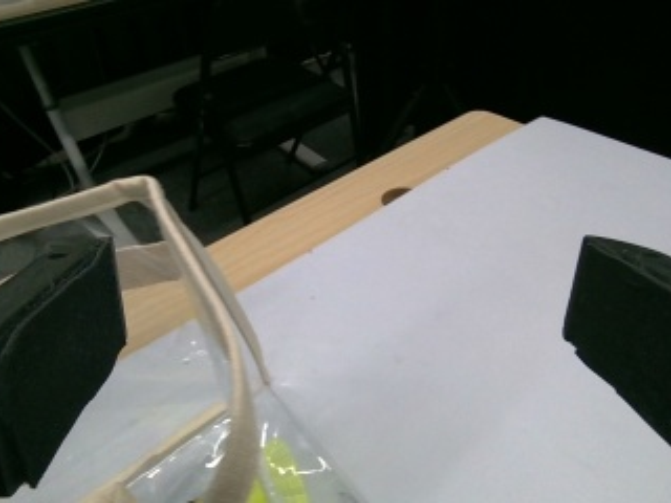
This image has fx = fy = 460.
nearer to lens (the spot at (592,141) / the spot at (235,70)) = the spot at (592,141)
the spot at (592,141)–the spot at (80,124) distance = 145.7 centimeters
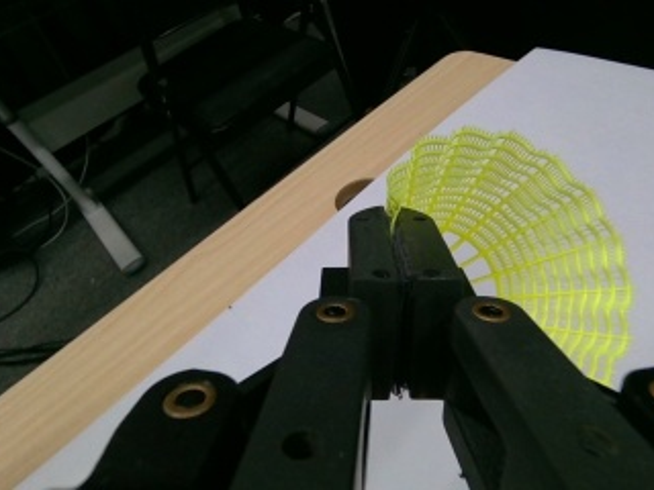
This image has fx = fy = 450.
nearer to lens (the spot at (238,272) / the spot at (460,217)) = the spot at (460,217)
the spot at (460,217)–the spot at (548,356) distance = 10.5 centimeters
